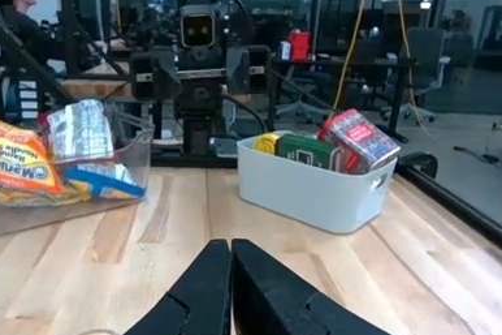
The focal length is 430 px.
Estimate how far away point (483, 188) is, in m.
3.166
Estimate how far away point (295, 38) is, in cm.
386.7
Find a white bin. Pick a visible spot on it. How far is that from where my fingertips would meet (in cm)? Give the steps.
Where the fingertips would meet: pixel (240, 263), depth ≈ 10.9 cm
White bin: pixel (325, 198), depth ≈ 52.5 cm
Ahead = object depth − fingertip depth = 52.5 − 10.9 = 41.6 cm
Right of the fingertips ≈ 14.6 cm
Down from the fingertips ≈ -0.9 cm
Distance = √(ahead² + right² + down²) = √(41.6² + 14.6² + (-0.9)²) = 44.1 cm
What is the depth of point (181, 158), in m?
0.763
